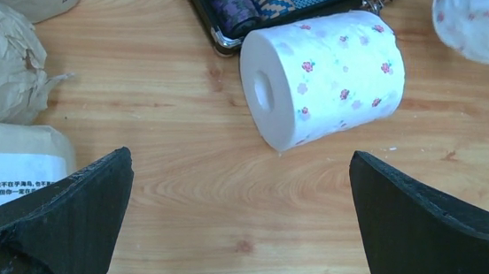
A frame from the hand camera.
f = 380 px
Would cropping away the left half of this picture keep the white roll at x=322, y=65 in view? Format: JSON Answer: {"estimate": "yes"}
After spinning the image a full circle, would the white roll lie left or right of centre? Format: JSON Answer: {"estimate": "right"}
